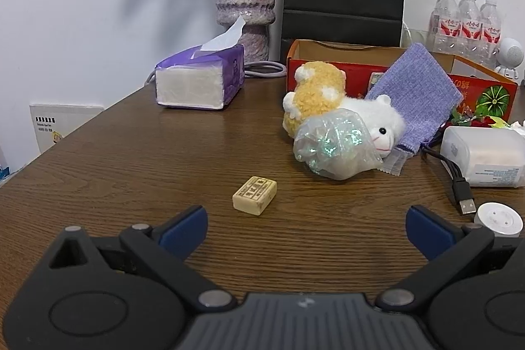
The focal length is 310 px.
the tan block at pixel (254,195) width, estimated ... 0.025 m
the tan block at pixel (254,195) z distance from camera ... 0.217 m
